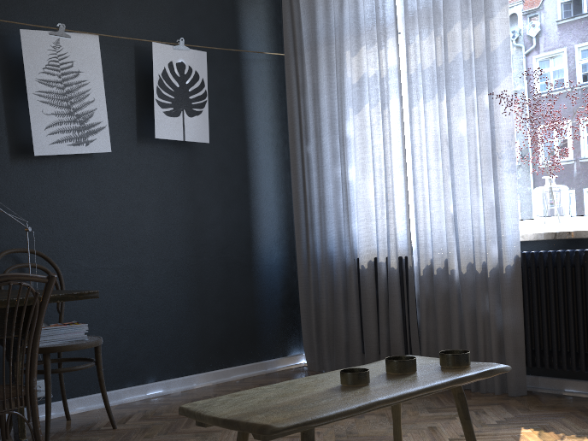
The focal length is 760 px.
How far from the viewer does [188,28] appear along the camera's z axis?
189 inches

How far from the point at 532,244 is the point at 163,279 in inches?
83.1

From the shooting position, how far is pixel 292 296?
208 inches

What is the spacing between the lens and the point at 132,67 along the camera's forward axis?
14.8 feet

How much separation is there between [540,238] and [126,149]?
2349mm

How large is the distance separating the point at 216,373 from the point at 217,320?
34 centimetres

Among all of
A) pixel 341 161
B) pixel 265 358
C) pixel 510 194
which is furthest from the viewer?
pixel 265 358

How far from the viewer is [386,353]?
15.0 feet

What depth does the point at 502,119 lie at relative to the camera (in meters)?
3.97

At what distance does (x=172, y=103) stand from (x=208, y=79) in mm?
445

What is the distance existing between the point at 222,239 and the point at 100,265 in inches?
35.9

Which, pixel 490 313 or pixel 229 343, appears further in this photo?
pixel 229 343

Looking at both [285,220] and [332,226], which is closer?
[332,226]

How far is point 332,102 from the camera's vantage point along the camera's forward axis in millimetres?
4851

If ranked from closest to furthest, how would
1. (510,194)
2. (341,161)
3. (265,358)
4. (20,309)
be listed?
(20,309) < (510,194) < (341,161) < (265,358)

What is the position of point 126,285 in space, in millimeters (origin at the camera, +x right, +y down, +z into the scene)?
(-976, 376, 4368)

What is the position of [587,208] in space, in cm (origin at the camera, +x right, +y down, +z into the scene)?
(154, -6, 408)

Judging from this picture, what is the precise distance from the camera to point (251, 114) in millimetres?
5134

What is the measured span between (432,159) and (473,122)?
312 mm

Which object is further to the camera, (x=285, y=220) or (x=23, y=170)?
(x=285, y=220)

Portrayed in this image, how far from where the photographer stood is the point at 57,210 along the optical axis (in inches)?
161

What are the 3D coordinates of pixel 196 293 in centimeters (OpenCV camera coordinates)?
(-61, 46, 471)

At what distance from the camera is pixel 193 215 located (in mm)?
4739
